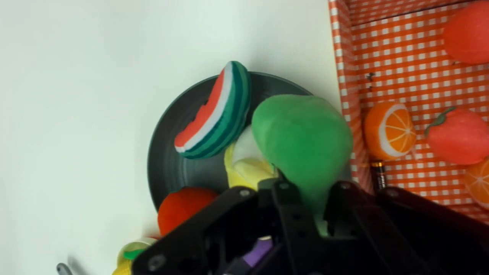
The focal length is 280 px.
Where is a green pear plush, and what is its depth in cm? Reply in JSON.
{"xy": [303, 136], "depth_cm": 13.8}
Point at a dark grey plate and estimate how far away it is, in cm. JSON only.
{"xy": [175, 172], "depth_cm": 38.0}
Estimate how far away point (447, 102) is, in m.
0.293
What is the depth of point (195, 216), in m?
0.105
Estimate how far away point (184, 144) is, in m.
0.318
